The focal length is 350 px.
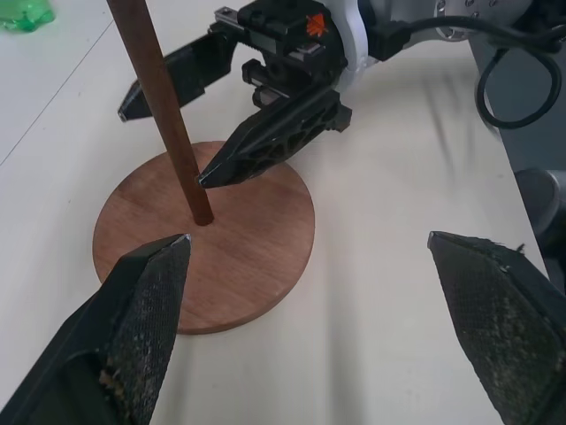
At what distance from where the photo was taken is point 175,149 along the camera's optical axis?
0.16 m

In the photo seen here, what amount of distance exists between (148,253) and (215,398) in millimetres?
128

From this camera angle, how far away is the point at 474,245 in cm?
8.1

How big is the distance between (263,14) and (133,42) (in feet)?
0.24

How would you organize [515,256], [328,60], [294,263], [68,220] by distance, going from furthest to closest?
1. [68,220]
2. [294,263]
3. [328,60]
4. [515,256]

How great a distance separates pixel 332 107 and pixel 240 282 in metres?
0.11

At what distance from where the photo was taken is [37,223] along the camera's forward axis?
0.24m

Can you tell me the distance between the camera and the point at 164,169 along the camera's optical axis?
0.822ft

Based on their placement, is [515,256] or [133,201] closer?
[515,256]

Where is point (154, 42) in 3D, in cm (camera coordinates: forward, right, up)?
(13.0, -4.8, 6.4)

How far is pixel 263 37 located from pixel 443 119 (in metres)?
0.18

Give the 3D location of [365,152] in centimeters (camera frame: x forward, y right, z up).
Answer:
(26.5, 6.2, 4.7)

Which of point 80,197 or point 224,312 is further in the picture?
point 80,197

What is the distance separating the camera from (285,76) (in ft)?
0.61

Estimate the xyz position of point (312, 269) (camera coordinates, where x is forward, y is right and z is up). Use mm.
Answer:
(213, 18, -34)

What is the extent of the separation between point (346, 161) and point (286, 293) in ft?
0.37

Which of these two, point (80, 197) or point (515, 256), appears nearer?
point (515, 256)

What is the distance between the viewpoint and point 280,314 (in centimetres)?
19.8

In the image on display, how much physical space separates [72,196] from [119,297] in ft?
0.75

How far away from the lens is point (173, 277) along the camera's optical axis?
89 mm

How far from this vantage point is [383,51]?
185mm

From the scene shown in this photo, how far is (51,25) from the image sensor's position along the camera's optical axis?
40.6 centimetres

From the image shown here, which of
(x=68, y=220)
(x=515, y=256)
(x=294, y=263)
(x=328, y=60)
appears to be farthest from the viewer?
(x=68, y=220)
